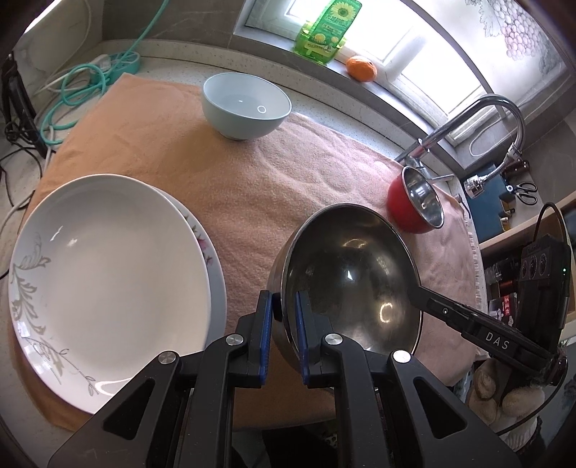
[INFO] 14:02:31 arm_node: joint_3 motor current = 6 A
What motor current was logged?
The logged motor current for joint_3 was 6 A.

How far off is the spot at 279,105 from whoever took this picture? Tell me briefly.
I'd estimate 247 mm.

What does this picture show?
It shows a black gripper at a dark metallic bowl on a cloth-covered kitchen counter, with other bowls around it.

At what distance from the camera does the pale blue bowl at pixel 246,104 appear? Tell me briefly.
Its depth is about 250 mm.

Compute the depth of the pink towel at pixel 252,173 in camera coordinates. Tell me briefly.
Maybe 244 mm.

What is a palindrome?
A palindrome is a word or phrase that reads the same forwards and backwards, such as "level".

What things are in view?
Bowls, cloth, faucet, green bottle, orange fruit, teal cable, black gripper

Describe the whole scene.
Several bowls sit on a peach-coloured cloth spread over a speckled counter, with a black gripper reaching in from below. A curved metal faucet is at the upper right, near a window ledge holding a green bottle and an orange round fruit. A teal cable or tube is coiled at the upper left.

